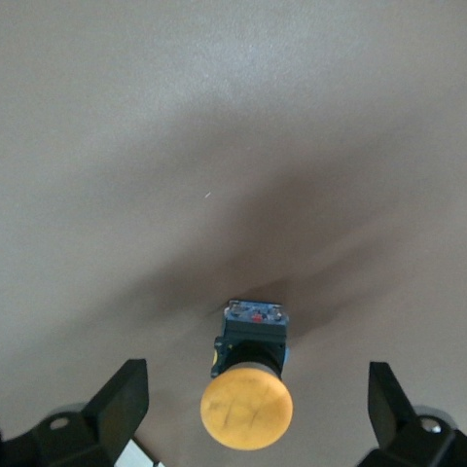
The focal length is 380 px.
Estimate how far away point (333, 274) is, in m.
0.23
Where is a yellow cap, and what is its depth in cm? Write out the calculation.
Pixel: (246, 408)
Endpoints: (200, 409), (292, 409)
Size in pixels = 292 − 200 = 92 px
Actual size ≈ 3.7 cm
Depth = focal length × actual size / size in pixels = 380 × 3.7 / 92 = 15.3 cm
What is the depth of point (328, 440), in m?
0.26
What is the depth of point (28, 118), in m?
0.19
